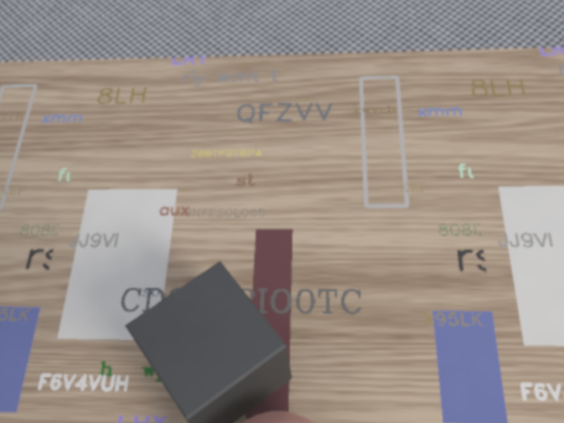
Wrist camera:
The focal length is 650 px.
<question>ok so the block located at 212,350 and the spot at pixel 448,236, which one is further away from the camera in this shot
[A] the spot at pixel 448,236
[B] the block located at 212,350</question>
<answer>A</answer>
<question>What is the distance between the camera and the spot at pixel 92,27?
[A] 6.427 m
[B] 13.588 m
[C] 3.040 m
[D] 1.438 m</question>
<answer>D</answer>
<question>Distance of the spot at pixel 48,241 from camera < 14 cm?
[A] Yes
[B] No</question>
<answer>B</answer>
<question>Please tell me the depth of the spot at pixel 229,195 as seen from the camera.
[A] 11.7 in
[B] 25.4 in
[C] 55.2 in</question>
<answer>A</answer>
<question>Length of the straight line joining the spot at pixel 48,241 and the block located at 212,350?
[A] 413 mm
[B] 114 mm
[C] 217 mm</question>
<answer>B</answer>
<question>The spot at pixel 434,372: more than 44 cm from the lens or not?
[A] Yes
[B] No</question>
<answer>B</answer>
